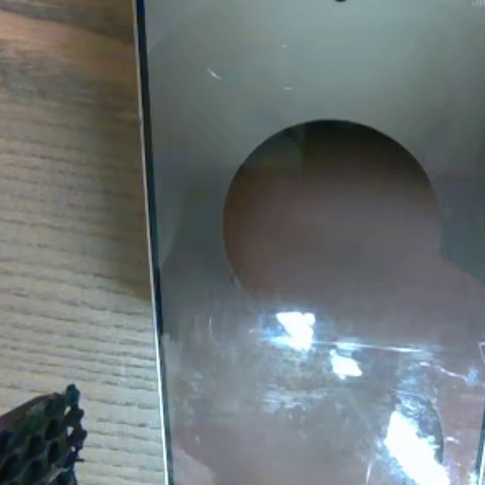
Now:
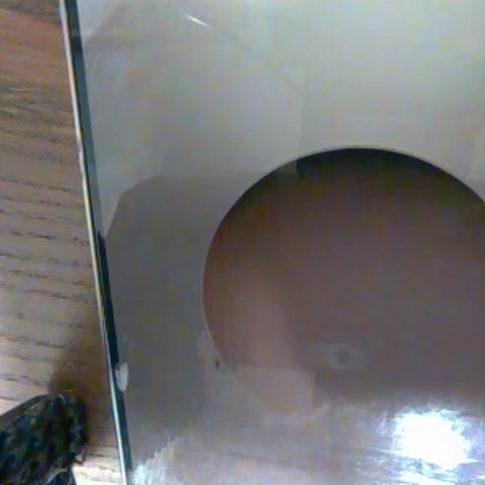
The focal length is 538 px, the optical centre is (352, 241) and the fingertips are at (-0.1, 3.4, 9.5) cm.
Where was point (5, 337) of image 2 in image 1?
[70, 270]
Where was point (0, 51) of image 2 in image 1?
[85, 60]
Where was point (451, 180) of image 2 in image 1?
[392, 143]
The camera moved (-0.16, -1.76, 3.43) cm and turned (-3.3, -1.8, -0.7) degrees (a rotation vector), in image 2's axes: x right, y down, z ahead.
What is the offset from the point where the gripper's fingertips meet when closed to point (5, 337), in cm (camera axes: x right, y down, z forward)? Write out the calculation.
In image 1: (70, 270)
Lens distortion: small
Corrected for the turn = (70, 270) rotated by (3.3, 1.8, 0.7) degrees = (91, 235)
Disparity in y = 235 - 337 = -102 px
Pixels from centre = 235 - 241 = -6 px
Depth = (focal length · move down - pixels from centre · move ahead) / disparity = (538 · (-1.76) - (-6) · 3.43) / (-102) = (-946.88 - (-20.58)) / (-102) = -926.3 / (-102) = 9.1 cm
Right of the camera = (x - centre x) · depth / focal length = (5 - 352) · 9.1 / 538 = -5.9 cm
Down from the camera = (y - centre y) · depth / focal length = (337 - 241) · 9.1 / 538 = 1.6 cm
Offset = (right, down, depth) - fingertips = (-5.9, 1.6, 9.1) - (-0.1, 3.4, 9.5) = (-5.8, -1.8, -0.4) cm
If I closed now, would that point be between the fingertips? no
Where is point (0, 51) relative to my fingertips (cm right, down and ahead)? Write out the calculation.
In image 1: (85, 60)
Lens distortion: small
Corrected for the turn = (85, 60) rotated by (3.3, 1.8, 0.7) degrees = (103, 25)
Disparity in x = 103 - 0 = 103 px
Pixels from centre = 103 - 352 = -249 px
Depth = (focal length · move right - pixels from centre · move ahead) / disparity = (538 · (-0.16) - (-249) · 3.43) / 103 = (-86.08 - (-854.07)) / 103 = 767.99 / 103 = 7.5 cm
Right of the camera = (x - centre x) · depth / focal length = (0 - 352) · 7.5 / 538 = -4.9 cm
Down from the camera = (y - centre y) · depth / focal length = (51 - 241) · 7.5 / 538 = -2.6 cm
Offset = (right, down, depth) - fingertips = (-4.9, -2.6, 7.5) - (-0.1, 3.4, 9.5) = (-4.8, -6.0, -2.0) cm
If I closed now, would that point be between the fingertips? no
